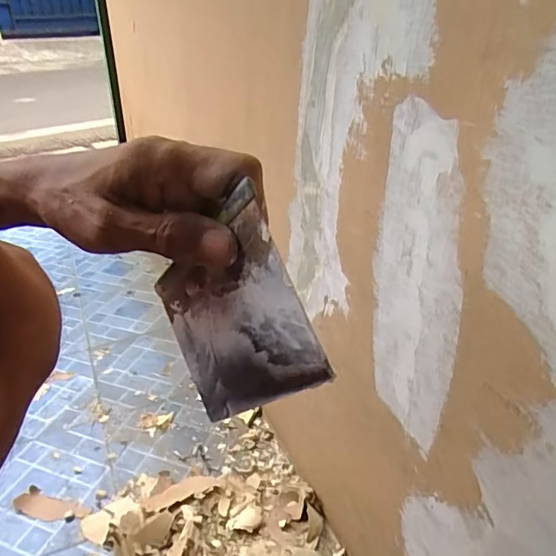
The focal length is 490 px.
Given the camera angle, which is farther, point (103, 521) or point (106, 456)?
point (106, 456)

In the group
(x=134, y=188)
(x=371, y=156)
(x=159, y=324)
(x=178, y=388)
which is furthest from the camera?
(x=159, y=324)

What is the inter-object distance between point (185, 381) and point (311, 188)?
49.9 cm

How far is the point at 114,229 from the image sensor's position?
0.221m

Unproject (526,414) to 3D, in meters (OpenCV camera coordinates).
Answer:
(0.142, 0.078, 0.282)

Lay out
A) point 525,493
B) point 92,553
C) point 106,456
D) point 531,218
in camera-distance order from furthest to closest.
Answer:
point 106,456
point 92,553
point 525,493
point 531,218

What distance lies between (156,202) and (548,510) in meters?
0.276

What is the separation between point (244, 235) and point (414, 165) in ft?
0.532

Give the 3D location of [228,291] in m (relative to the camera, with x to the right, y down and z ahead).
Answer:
(-0.024, 0.007, 0.234)

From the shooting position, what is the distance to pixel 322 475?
0.611 m

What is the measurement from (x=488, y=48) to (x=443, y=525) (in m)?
0.338

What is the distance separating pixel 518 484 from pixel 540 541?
0.107 feet

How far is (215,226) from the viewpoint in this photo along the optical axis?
0.220 m

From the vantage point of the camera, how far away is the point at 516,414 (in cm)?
28.8

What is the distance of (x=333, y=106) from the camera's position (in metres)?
0.402

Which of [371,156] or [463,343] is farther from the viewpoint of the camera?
[371,156]

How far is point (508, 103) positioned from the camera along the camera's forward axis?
0.249 metres

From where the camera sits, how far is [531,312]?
0.864ft

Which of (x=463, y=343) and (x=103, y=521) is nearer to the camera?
(x=463, y=343)

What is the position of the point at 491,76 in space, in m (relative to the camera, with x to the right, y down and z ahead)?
(0.111, -0.105, 0.256)

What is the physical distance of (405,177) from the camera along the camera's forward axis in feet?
1.103

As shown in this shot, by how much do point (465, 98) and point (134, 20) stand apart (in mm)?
987

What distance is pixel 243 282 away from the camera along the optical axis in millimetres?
223
